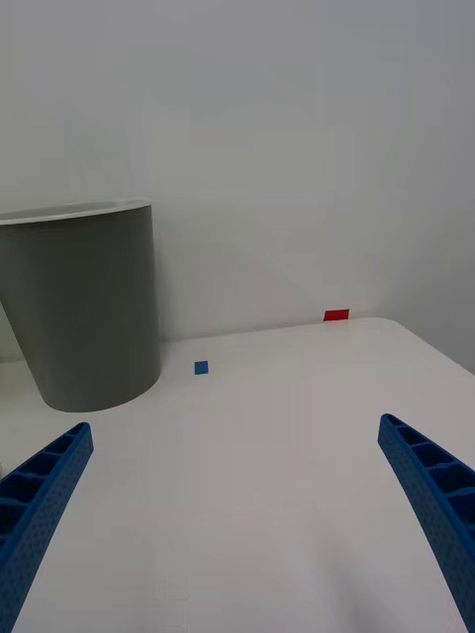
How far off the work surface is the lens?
0.259 meters
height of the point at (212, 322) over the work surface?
0.023 meters
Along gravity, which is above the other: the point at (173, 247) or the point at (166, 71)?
The point at (166, 71)
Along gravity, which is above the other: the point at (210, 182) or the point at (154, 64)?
The point at (154, 64)
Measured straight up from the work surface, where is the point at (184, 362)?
0.000 meters
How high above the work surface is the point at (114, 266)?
0.171 meters
